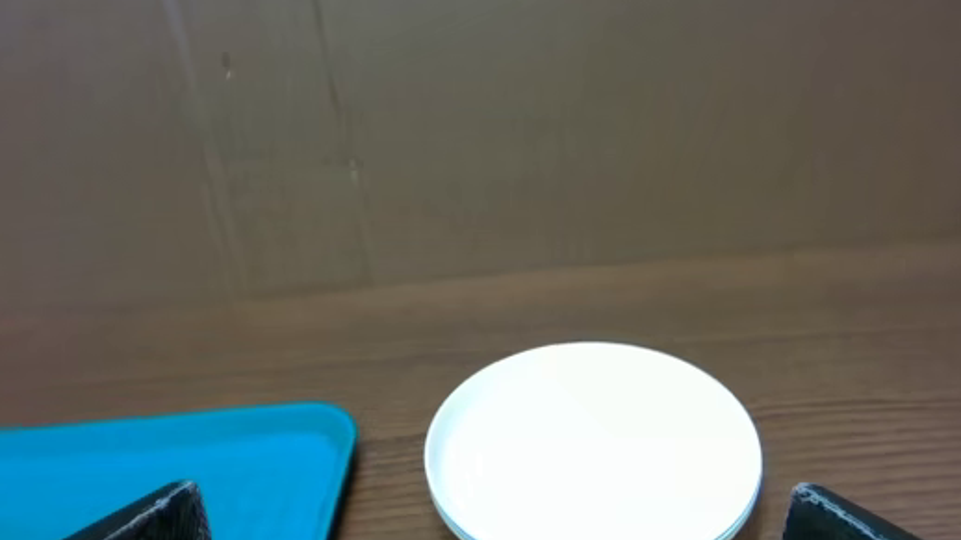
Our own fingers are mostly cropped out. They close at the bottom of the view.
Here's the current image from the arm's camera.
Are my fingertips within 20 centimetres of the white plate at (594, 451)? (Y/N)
N
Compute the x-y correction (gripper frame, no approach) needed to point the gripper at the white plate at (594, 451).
right 6.0 centimetres, then down 16.3 centimetres
